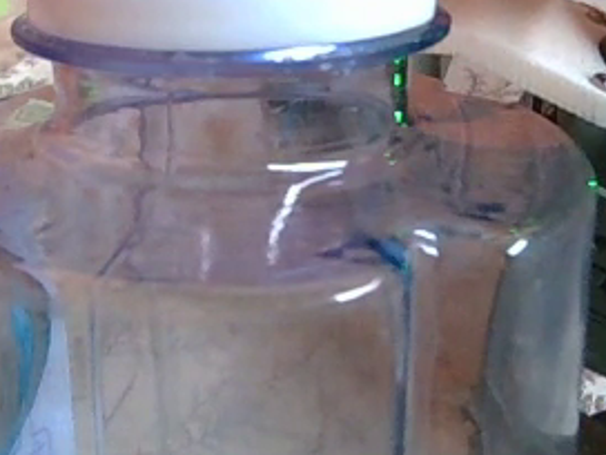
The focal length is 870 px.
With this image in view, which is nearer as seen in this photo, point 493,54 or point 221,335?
point 221,335

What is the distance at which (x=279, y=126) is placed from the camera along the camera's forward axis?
0.237 feet

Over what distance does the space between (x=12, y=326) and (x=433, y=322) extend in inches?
1.20

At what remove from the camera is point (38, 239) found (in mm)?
65

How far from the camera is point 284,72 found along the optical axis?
0.070 metres

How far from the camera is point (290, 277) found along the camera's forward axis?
0.207 ft

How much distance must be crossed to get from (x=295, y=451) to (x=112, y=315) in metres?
0.017

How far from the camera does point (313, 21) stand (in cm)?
6.8

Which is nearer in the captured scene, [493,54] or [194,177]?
[194,177]

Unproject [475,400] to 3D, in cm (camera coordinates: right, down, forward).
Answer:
(1.3, 1.3, 6.9)

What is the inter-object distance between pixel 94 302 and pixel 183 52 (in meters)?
0.021

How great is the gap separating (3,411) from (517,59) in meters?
0.129

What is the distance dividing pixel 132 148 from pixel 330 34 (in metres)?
0.020

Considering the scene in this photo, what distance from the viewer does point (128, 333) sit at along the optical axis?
6.2cm

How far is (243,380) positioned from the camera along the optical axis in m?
0.064

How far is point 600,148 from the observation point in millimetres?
165

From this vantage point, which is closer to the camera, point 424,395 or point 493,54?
point 424,395

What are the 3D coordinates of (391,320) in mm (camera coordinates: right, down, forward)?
(6, 6, 64)

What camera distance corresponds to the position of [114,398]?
0.210 feet

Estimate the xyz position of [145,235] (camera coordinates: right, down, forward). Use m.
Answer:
(-0.012, 0.001, 0.066)
